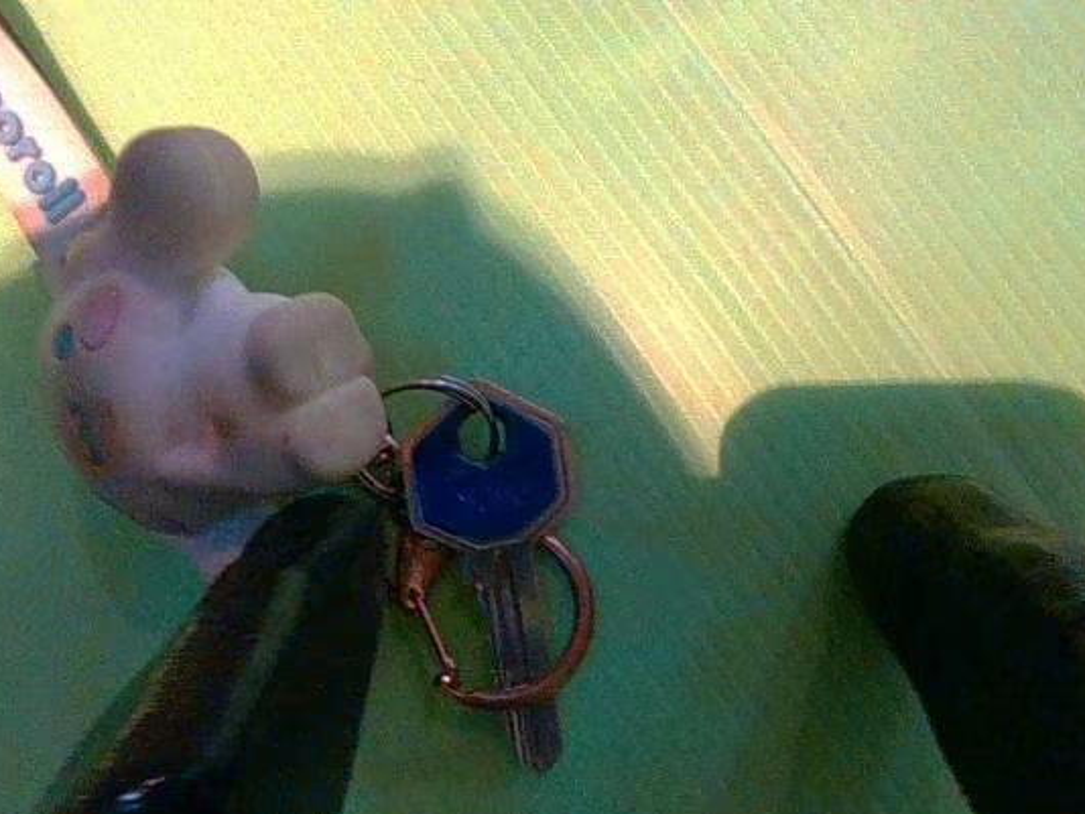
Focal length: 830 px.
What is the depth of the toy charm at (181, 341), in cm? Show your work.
Actual size: about 3.6 cm
Edge pixels: (98, 215), (283, 496)
Size in pixels = sqrt((283 - 98)^2 + (496 - 215)^2) = 336 px
Depth = focal length * actual size / size in pixels = 830 * 3.6 / 336 = 8.9 cm
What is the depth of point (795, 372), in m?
0.103
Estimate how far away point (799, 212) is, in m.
0.102
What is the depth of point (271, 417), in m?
0.086
